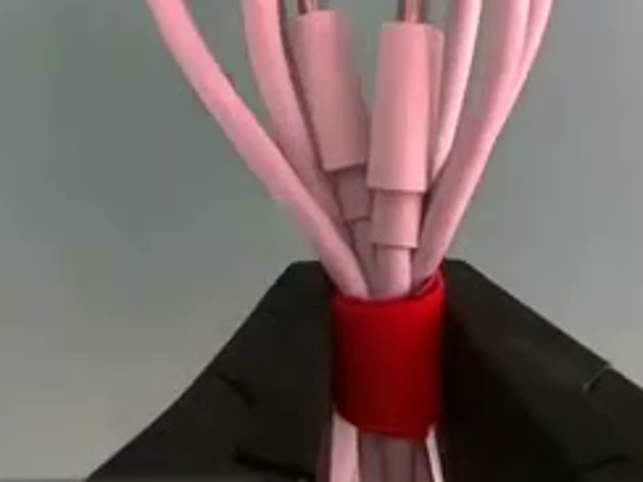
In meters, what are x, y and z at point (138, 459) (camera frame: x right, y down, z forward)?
(-0.013, 0.015, 0.062)

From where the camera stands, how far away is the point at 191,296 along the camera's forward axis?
0.398 feet

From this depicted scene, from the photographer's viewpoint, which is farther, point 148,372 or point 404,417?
point 148,372

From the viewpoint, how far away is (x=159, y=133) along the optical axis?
115mm

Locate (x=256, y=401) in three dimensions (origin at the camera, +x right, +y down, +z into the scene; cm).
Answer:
(-0.5, 1.3, 7.0)

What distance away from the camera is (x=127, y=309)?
0.121 m

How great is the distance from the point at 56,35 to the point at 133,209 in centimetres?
2.5

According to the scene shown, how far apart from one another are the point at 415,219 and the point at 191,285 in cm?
4.1

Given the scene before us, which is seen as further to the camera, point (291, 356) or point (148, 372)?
point (148, 372)

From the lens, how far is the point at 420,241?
0.093 metres

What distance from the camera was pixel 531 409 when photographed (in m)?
0.070

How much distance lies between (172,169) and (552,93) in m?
0.054

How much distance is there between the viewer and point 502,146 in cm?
12.0

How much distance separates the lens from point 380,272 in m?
0.092

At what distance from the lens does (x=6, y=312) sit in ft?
0.392

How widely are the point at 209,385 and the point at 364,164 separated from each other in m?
0.032

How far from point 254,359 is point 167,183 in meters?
0.046

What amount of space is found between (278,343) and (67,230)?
4.9cm

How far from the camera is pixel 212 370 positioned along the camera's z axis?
76 mm

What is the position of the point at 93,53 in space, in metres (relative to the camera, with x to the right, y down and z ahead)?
(-0.030, -0.025, 0.112)
